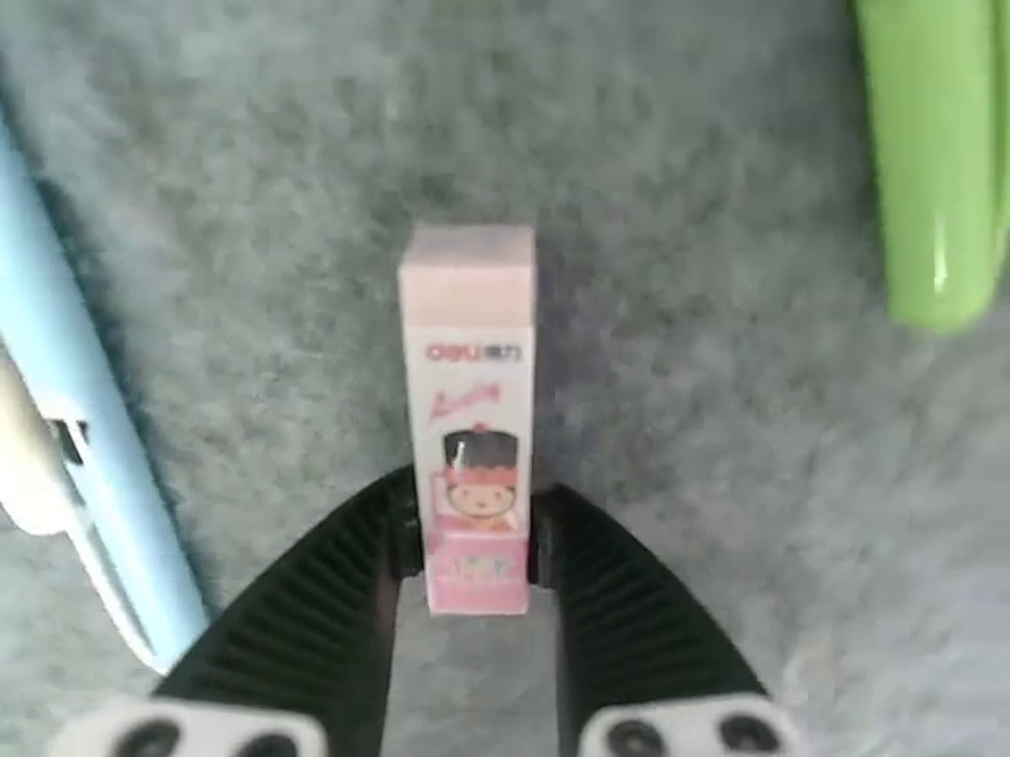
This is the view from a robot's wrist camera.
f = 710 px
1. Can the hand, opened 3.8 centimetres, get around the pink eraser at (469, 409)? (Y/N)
Y
